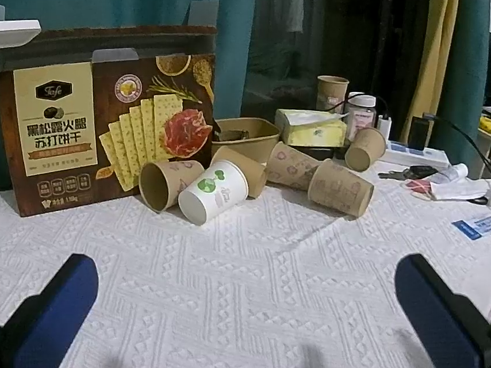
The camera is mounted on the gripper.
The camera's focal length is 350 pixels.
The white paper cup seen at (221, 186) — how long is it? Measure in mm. about 100 millimetres
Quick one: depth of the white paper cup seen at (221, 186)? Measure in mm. about 486 millimetres
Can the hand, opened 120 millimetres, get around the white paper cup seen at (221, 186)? yes
